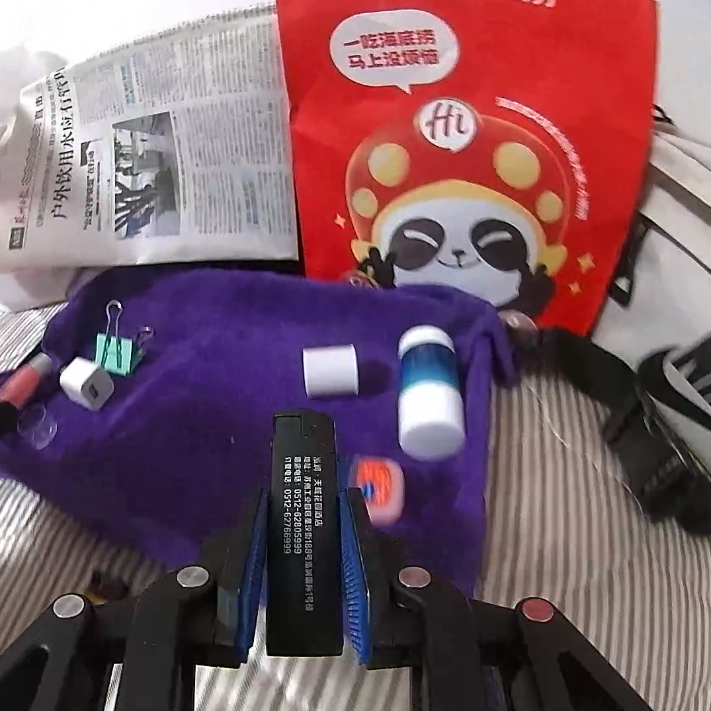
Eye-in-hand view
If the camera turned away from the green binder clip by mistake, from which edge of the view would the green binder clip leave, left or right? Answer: left
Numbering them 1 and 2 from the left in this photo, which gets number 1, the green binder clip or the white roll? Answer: the green binder clip
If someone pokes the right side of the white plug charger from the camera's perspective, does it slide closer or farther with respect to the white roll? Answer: farther
